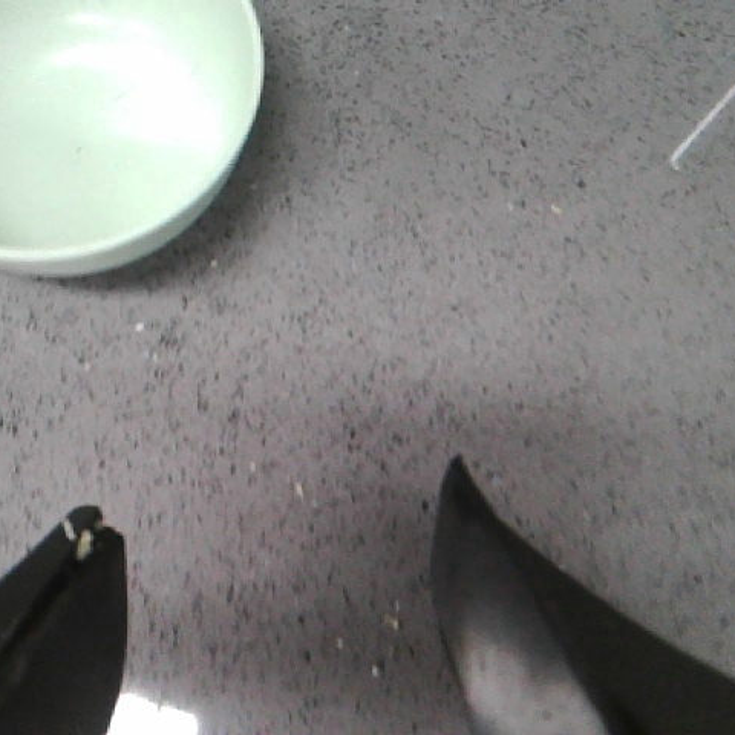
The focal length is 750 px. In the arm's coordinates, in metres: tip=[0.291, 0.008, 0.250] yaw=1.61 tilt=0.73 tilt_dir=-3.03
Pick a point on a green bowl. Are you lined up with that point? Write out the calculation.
Green bowl: at (39, 137)
Going straight down, the gripper lands at: (299, 597)
Error right in the image ≈ -0.092 m
Error up in the image ≈ 0.170 m
Image right, in the arm's axes = (cos(yaw), sin(yaw)) = (cos(1.61), sin(1.61)) = (-0.039, 0.999)
Image up, in the arm's axes = (-sin(yaw), cos(yaw)) = (-0.999, -0.039)
Move = error right × image right + error up × image up = -0.092 × (-0.039, 0.999) + 0.170 × (-0.999, -0.039) = (-0.166, -0.099) m
Target = tip + move = (0.291, 0.008) + (-0.166, -0.099) = (0.125, -0.091) m
Length of the move = √((-0.166)² + (-0.099)²) = 0.193 m
Lined up (within 0.02 m)? 0.193 ≥ 0.02, so no
